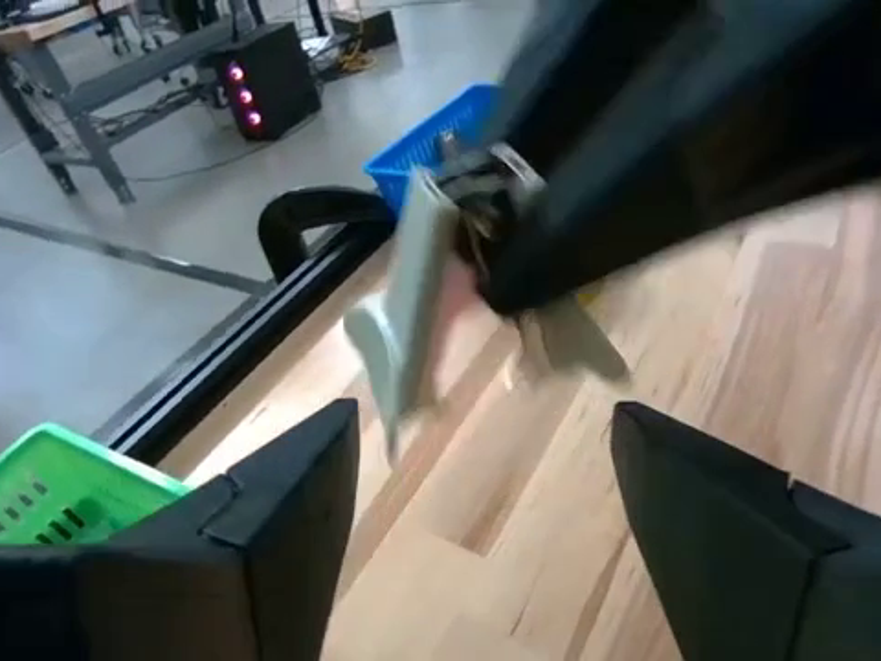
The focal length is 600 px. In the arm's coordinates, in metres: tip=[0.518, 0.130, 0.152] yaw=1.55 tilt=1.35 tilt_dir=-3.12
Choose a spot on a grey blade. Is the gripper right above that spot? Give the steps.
Grey blade: pixel (393, 349)
Going straight down, the gripper lands at: (490, 439)
Error right in the image ≈ -0.014 m
Error up in the image ≈ 0.003 m
Image right, in the arm's axes = (cos(yaw), sin(yaw)) = (cos(1.55), sin(1.55)) = (0.021, 1.000)
Image up, in the arm's axes = (-sin(yaw), cos(yaw)) = (-1.000, 0.021)
Move = error right × image right + error up × image up = -0.014 × (0.021, 1.000) + 0.003 × (-1.000, 0.021) = (-0.003, -0.014) m
Target = tip + move = (0.518, 0.130) + (-0.003, -0.014) = (0.515, 0.116) m
Distance to move = √((-0.003)² + (-0.014)²) = 0.014 m
Lined up (within 0.02 m)? 0.014 < 0.02, so yes
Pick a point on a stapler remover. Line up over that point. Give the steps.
Stapler remover: pixel (402, 314)
Going straight down, the gripper lands at: (490, 439)
Error right in the image ≈ -0.011 m
Error up in the image ≈ 0.004 m
Image right, in the arm's axes = (cos(yaw), sin(yaw)) = (cos(1.55), sin(1.55)) = (0.021, 1.000)
Image up, in the arm's axes = (-sin(yaw), cos(yaw)) = (-1.000, 0.021)
Move = error right × image right + error up × image up = -0.011 × (0.021, 1.000) + 0.004 × (-1.000, 0.021) = (-0.004, -0.011) m
Target = tip + move = (0.518, 0.130) + (-0.004, -0.011) = (0.514, 0.119) m
Distance to move = √((-0.004)² + (-0.011)²) = 0.012 m
Lined up to begin with (within 0.02 m)? 0.012 < 0.02, so yes
